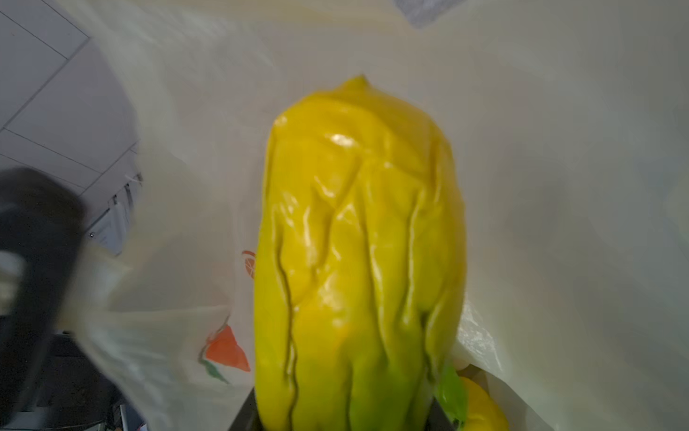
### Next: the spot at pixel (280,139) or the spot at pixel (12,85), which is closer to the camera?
spot at pixel (280,139)

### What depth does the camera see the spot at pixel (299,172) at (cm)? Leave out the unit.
5.9

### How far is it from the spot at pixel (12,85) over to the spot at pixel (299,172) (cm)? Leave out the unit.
56.8

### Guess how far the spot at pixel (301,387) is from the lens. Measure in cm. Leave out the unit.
6.1

